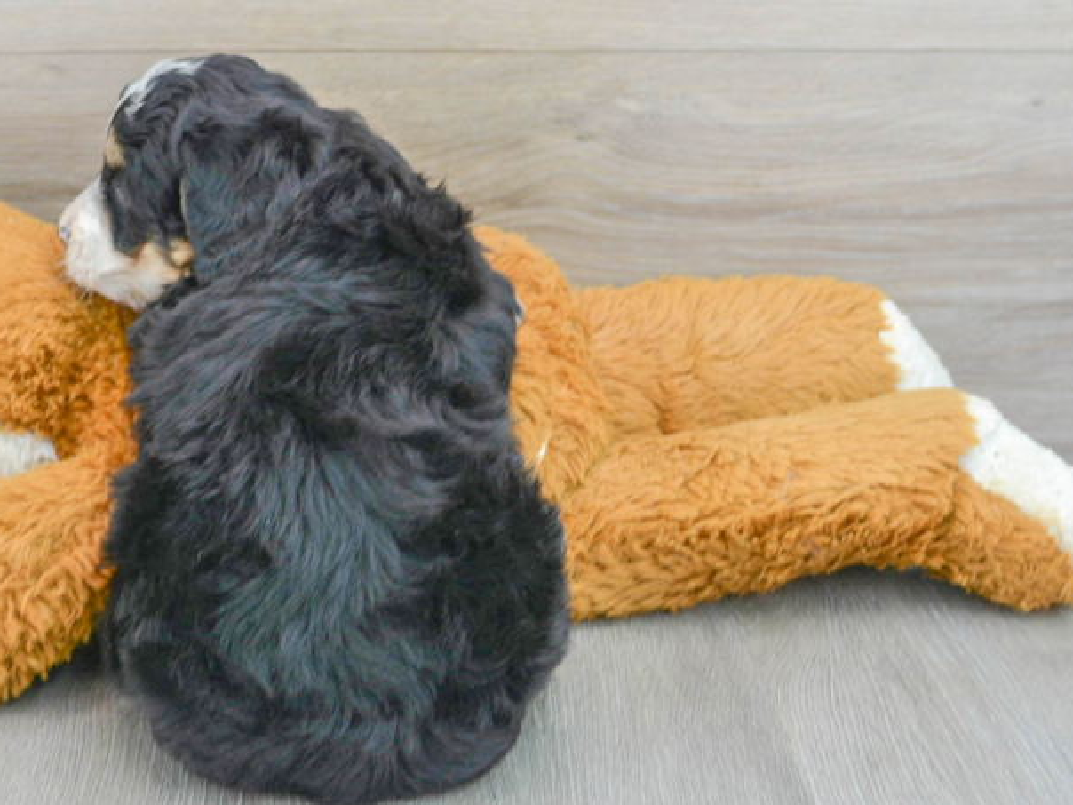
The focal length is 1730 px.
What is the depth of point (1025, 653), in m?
0.735
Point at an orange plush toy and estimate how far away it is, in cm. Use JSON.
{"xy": [597, 425], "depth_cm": 75.6}
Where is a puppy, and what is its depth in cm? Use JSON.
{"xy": [311, 450], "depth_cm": 63.2}
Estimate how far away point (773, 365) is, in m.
0.798
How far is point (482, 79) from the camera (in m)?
0.828
